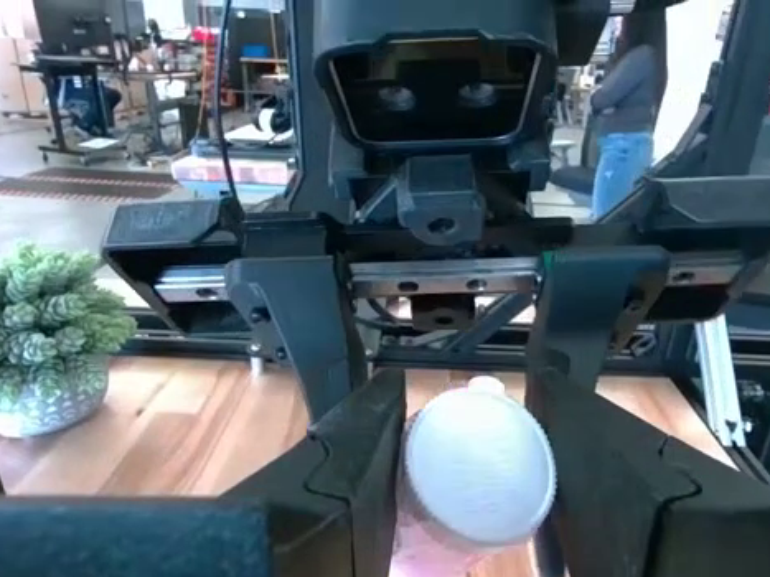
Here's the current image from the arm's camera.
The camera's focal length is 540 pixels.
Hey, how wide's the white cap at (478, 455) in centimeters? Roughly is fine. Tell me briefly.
The white cap at (478, 455): about 3 cm.
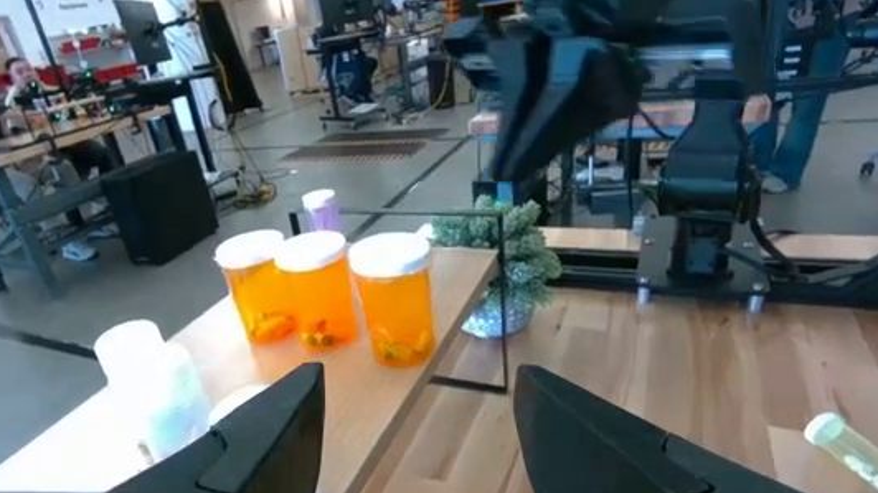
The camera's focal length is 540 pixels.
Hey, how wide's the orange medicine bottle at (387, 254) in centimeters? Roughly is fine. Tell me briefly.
The orange medicine bottle at (387, 254): about 4 cm.
